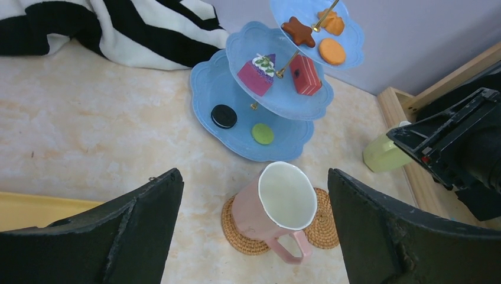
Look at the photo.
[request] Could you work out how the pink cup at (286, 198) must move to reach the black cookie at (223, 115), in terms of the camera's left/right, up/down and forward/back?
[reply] 9.8 centimetres left; 12.4 centimetres up; 10.3 centimetres forward
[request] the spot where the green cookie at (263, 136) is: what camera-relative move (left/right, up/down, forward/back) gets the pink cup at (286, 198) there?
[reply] 2.6 centimetres left; 8.8 centimetres up; 12.6 centimetres forward
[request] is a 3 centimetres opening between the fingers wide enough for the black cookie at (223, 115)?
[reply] no
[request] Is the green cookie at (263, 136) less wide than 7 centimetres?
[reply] yes
